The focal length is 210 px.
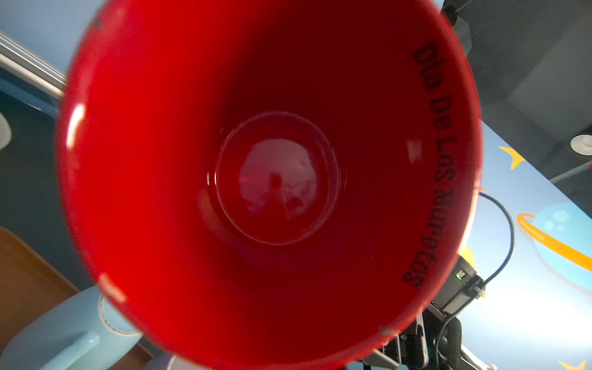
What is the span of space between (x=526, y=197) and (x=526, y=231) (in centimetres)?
9.7

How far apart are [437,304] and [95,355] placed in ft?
1.020

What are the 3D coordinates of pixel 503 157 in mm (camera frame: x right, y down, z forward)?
(677, -139, 658)

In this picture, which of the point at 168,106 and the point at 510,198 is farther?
the point at 510,198

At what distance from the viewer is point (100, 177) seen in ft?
0.177

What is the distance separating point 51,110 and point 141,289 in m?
0.501

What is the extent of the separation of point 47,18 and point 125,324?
0.403m

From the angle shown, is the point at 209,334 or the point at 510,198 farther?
the point at 510,198

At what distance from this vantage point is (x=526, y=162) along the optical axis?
640 mm

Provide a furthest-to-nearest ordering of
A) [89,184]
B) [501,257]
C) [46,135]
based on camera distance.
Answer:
1. [501,257]
2. [46,135]
3. [89,184]

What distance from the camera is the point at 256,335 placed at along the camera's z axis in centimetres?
6.5

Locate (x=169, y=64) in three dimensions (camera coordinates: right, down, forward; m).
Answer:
(-0.034, -0.036, 0.058)

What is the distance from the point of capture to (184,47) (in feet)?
0.187

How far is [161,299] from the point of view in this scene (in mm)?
61

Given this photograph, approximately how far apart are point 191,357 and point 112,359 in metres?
0.212

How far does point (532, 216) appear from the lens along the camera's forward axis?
1.974 ft

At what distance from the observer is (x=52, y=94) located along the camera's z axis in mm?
311

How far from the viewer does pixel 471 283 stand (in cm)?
18.7

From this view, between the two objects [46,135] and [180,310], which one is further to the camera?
[46,135]

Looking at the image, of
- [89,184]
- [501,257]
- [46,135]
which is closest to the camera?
[89,184]

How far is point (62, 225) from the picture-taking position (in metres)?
0.289

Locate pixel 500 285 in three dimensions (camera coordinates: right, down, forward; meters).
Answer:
(0.586, 0.212, 0.576)

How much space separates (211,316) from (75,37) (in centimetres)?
47.5
